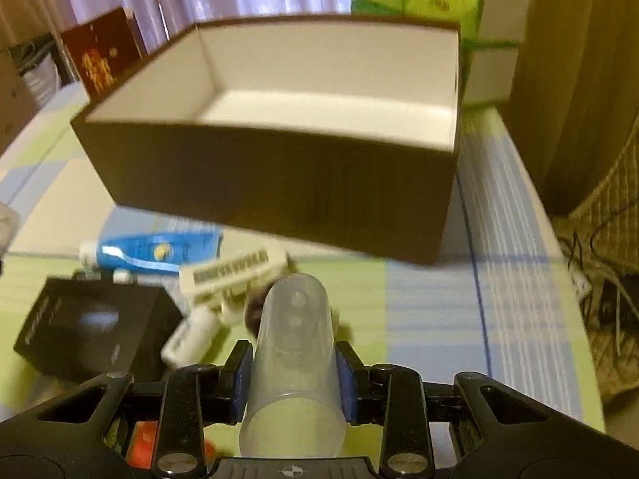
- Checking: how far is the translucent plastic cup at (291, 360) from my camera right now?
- 116 millimeters.
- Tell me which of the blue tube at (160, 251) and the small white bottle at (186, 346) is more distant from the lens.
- The blue tube.
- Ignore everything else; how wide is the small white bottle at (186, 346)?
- 27 millimeters.
